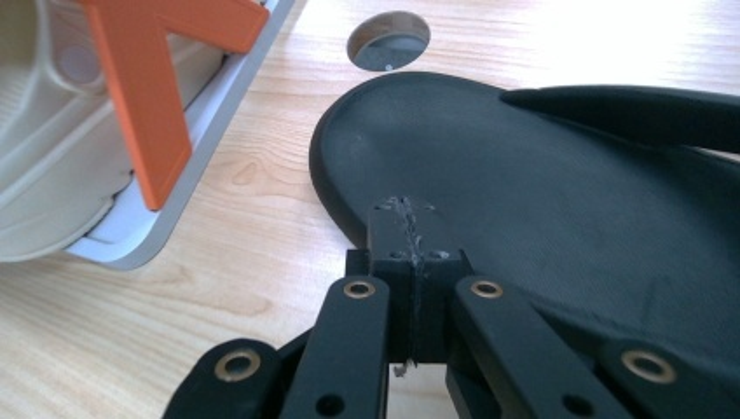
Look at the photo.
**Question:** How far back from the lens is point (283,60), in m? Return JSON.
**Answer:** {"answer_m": 0.238}

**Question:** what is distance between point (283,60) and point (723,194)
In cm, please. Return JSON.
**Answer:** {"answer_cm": 22.3}

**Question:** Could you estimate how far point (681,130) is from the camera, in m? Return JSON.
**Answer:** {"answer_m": 0.126}

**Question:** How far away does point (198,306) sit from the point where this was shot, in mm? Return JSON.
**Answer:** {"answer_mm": 175}

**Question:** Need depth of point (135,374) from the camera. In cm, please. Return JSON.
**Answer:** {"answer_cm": 16.7}

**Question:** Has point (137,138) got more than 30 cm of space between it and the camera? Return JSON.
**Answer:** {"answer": false}

